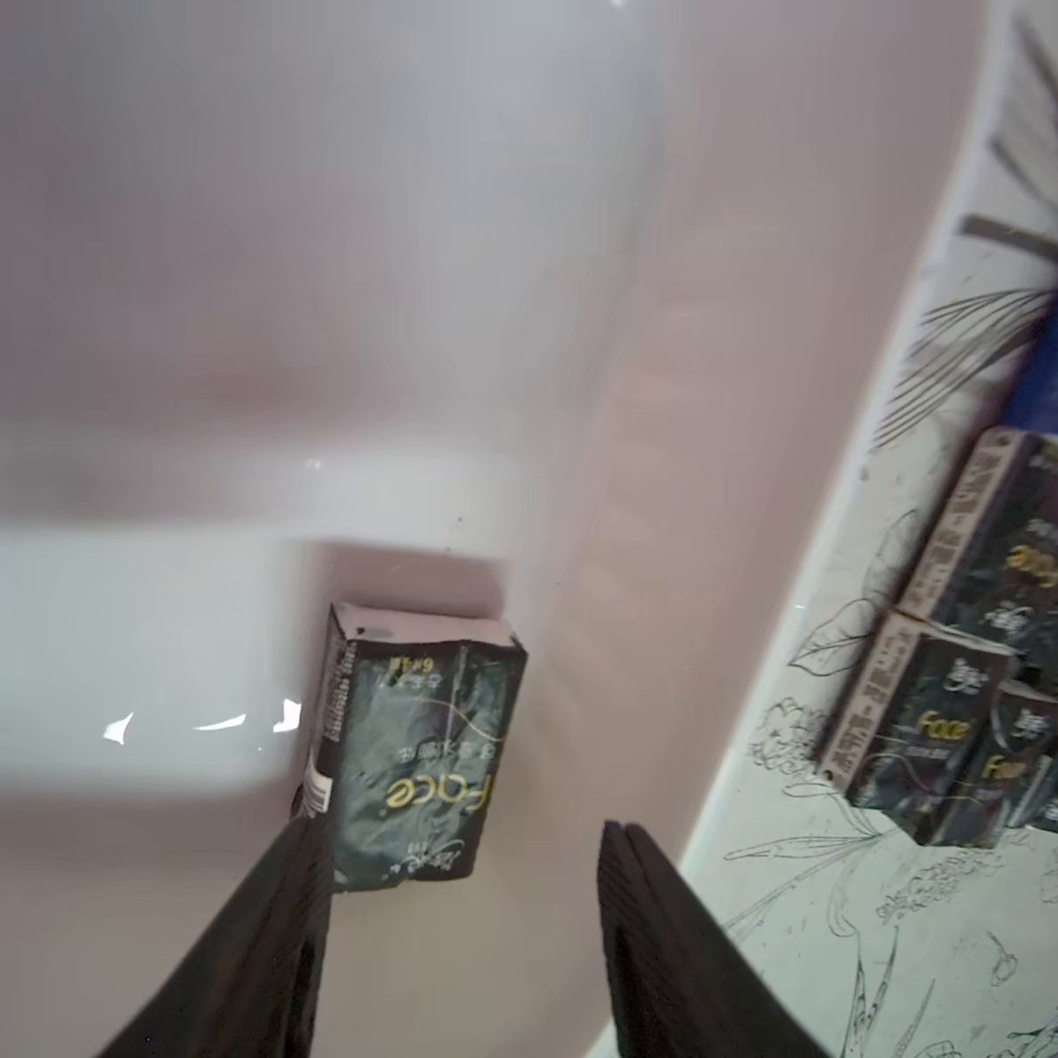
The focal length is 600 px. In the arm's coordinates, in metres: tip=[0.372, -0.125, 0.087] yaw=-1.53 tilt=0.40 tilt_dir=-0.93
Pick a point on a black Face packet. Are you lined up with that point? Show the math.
Black Face packet: pixel (420, 759)
Spot straight below the gripper: (408, 712)
Error right in the picture ≈ 0.004 m
Error up in the picture ≈ -0.012 m
Picture right, in the arm's axes = (cos(yaw), sin(yaw)) = (cos(-1.53), sin(-1.53)) = (0.041, -0.999)
Picture up, in the arm's axes = (-sin(yaw), cos(yaw)) = (0.999, 0.041)
Move = error right · picture right + error up · picture up = 0.004 · (0.041, -0.999) + (-0.012) · (0.999, 0.041) = (-0.012, -0.004) m
Goal = tip + move = (0.372, -0.125) + (-0.012, -0.004) = (0.360, -0.129) m
Length of the move = √((-0.012)² + (-0.004)²) = 0.013 m
Lined up (within 0.02 m)? 0.013 < 0.02, so yes
